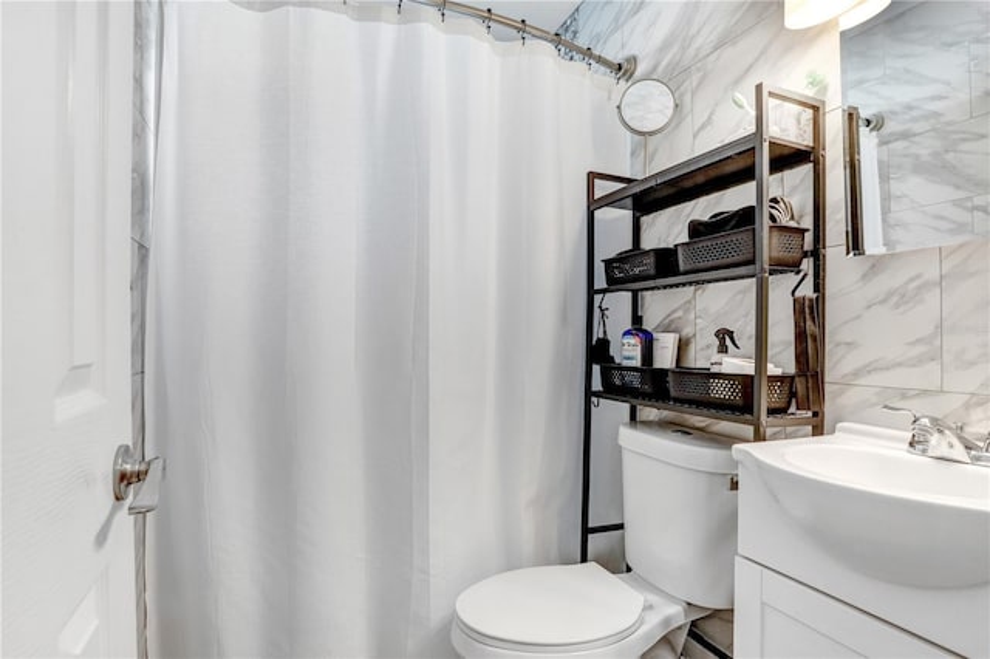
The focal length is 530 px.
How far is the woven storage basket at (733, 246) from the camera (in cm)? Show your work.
Edges: (675, 252), (805, 245)
Physical span ≈ 29.1 cm
Span in the image = √((805 − 675)² + (252 − 245)²) = 130 px
Depth = focal length × physical span ÷ span in the image = 530 × 29.1 ÷ 130 = 118.6 cm
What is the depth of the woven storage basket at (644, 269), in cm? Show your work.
Edges: (604, 270), (676, 258)
Physical span ≈ 20.8 cm
Span in the image = √((676 − 604)² + (270 − 258)²) = 73 px
Depth = focal length × physical span ÷ span in the image = 530 × 20.8 ÷ 73 = 151.0 cm
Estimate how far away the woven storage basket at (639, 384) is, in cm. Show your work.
Edges: (600, 378), (668, 385)
Physical span ≈ 19.6 cm
Span in the image = √((668 − 600)² + (385 − 378)²) = 68 px
Depth = focal length × physical span ÷ span in the image = 530 × 19.6 ÷ 68 = 152.8 cm
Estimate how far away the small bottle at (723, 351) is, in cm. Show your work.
Edges: (726, 327), (720, 370)
Physical span ≈ 11.0 cm
Span in the image = √((726 − 720)² + (370 − 327)²) = 43 px
Depth = focal length × physical span ÷ span in the image = 530 × 11.0 ÷ 43 = 135.6 cm
